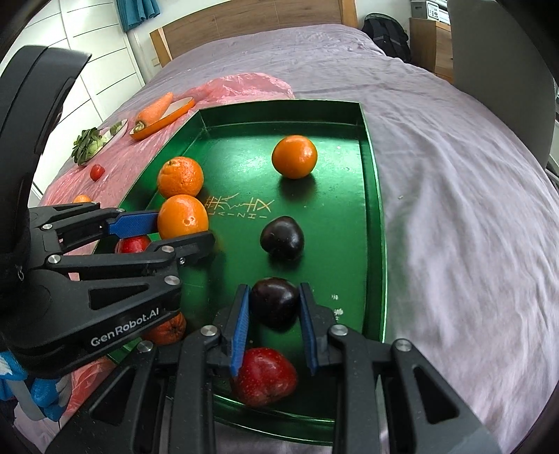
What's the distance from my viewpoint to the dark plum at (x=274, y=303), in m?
Approximately 0.104 m.

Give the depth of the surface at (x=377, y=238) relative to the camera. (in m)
Around 0.117 m.

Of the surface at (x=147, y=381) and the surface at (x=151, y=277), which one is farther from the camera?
Looks like the surface at (x=151, y=277).

